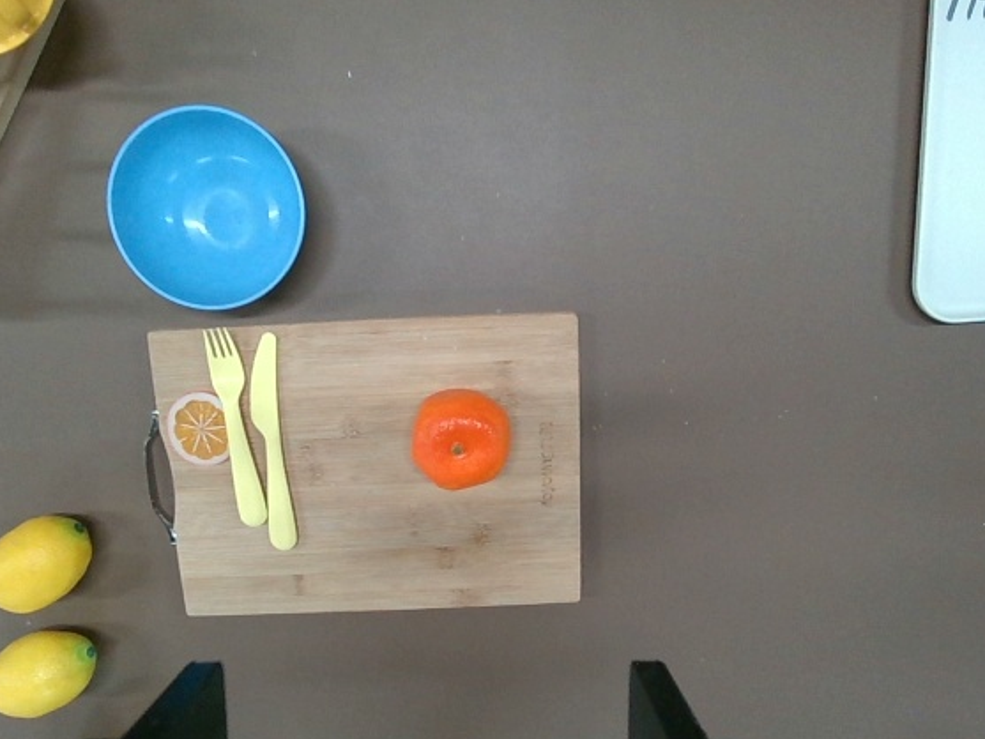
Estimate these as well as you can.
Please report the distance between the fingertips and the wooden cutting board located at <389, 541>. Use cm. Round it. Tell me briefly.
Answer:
Around 40 cm, I'd say.
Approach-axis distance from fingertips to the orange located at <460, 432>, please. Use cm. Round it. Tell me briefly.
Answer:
The orange located at <460, 432>: 32 cm.
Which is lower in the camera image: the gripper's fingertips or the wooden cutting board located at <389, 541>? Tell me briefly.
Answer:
The gripper's fingertips are lower in the camera image.
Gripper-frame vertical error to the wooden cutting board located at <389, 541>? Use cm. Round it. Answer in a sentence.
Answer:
Move the gripper 7 cm down.
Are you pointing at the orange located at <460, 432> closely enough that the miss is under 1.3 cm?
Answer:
no
